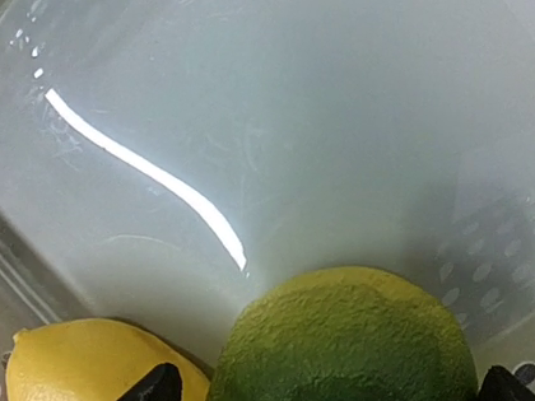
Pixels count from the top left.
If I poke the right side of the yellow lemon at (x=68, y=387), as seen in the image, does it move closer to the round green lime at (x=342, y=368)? No.
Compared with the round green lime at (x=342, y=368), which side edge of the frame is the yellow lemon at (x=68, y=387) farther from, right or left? Right.
